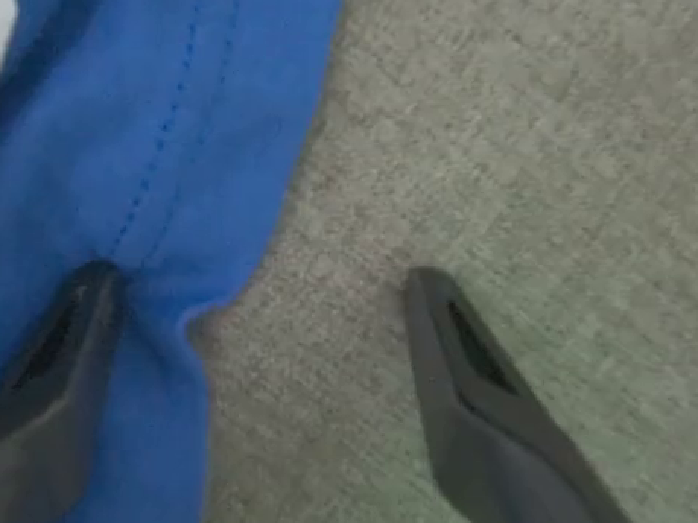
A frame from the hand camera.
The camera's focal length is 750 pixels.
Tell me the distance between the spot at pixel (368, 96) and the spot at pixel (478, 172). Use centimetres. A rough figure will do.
2
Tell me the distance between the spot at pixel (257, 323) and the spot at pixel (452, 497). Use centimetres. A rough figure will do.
3
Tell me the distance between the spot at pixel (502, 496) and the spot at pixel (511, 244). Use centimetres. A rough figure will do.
4
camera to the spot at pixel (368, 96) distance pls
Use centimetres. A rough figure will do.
10
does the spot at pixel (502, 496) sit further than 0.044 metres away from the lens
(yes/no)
Yes
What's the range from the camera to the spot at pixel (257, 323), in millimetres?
103
